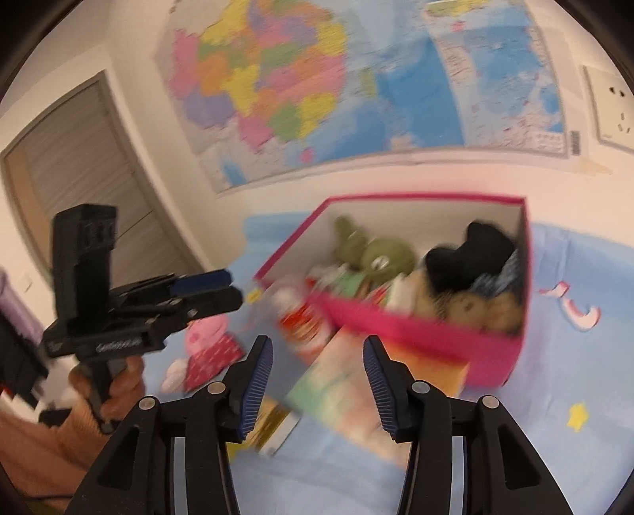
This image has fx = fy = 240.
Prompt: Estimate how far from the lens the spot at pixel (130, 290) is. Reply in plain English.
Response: Relative to the camera, the spot at pixel (130, 290) sits at a depth of 181 mm.

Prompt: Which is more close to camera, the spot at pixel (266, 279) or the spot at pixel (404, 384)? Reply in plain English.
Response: Of the spot at pixel (266, 279) and the spot at pixel (404, 384), the lower depth value goes to the spot at pixel (404, 384).

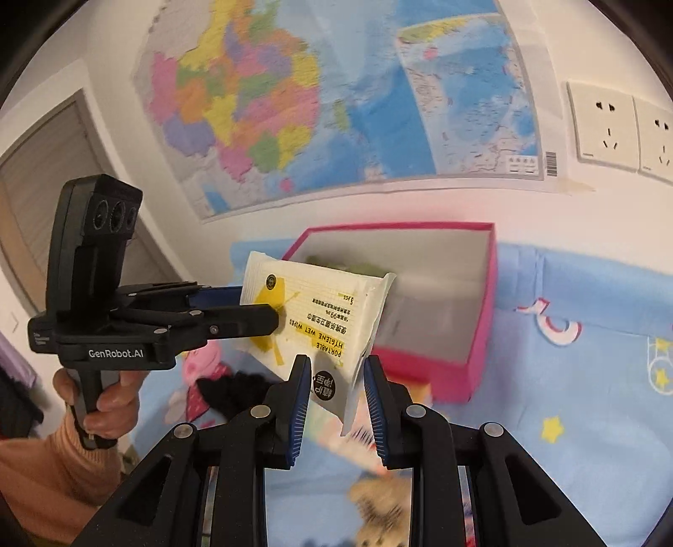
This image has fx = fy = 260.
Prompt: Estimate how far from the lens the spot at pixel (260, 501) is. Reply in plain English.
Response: Relative to the camera, the spot at pixel (260, 501) sits at a depth of 48 mm.

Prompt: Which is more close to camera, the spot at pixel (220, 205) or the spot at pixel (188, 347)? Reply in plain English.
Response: Of the spot at pixel (220, 205) and the spot at pixel (188, 347), the lower depth value goes to the spot at pixel (188, 347).

